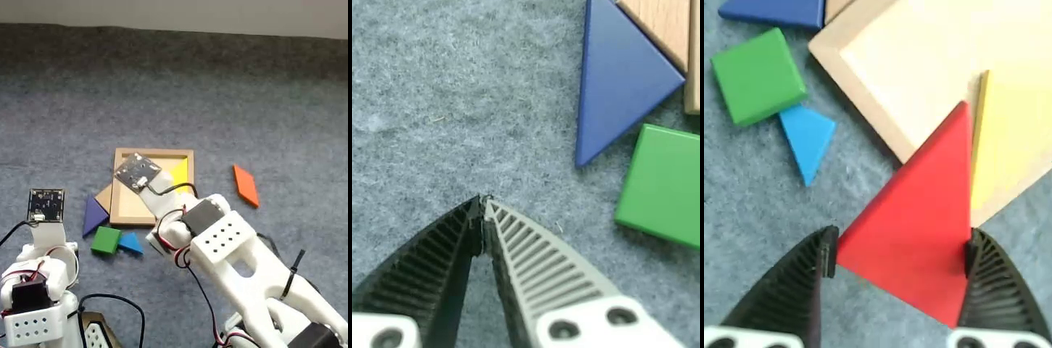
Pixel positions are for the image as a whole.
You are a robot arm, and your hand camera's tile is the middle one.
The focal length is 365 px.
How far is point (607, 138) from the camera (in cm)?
12.3
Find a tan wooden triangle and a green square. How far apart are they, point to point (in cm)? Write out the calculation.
Tan wooden triangle: at (662, 6), depth ≈ 12.4 cm
Green square: at (688, 189), depth ≈ 11.5 cm
Difference in the image plane ≈ 6.1 cm
Depth difference = 12.4 − 11.5 = 0.9 cm
Distance = √(difference in the image plane² + depth difference²) = √(6.1² + 0.9²) = 6.2 cm
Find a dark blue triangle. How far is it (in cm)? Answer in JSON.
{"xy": [618, 81], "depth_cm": 12.4}
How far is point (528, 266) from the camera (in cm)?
9.2
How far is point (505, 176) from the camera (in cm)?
13.4
